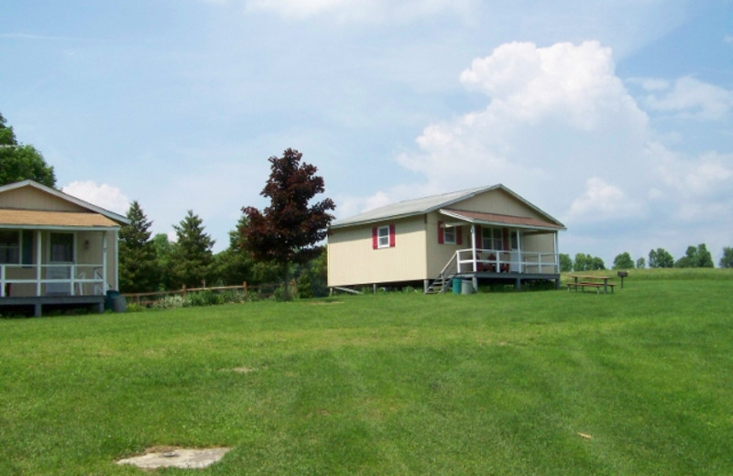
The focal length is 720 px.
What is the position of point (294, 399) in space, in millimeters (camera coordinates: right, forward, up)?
(-869, 8703, -1955)

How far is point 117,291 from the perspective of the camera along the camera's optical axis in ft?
77.2

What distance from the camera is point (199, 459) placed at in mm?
6984

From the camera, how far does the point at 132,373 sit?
9672 millimetres

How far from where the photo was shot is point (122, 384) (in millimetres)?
9094

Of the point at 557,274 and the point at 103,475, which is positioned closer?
the point at 103,475

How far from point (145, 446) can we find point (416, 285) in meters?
22.7

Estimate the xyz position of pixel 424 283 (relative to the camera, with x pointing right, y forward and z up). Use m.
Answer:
(2.26, 27.92, -1.76)

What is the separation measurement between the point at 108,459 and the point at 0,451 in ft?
3.41

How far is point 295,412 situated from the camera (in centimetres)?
829

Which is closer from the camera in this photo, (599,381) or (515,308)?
(599,381)

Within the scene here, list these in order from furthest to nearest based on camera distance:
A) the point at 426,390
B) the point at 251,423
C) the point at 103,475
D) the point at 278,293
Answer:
1. the point at 278,293
2. the point at 426,390
3. the point at 251,423
4. the point at 103,475

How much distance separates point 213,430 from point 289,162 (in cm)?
1853

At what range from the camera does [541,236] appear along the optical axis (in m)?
34.3

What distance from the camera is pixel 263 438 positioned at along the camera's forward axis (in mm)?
7480

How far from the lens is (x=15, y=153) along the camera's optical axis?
37.4 m

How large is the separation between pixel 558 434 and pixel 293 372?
3717 mm

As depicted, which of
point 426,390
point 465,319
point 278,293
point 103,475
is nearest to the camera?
point 103,475

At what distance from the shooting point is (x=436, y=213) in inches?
1124

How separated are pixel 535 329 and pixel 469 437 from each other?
732 centimetres

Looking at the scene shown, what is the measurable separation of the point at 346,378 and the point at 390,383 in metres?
0.60

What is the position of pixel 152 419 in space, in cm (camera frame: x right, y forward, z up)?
(-236, 793, -200)

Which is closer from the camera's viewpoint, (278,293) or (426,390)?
(426,390)
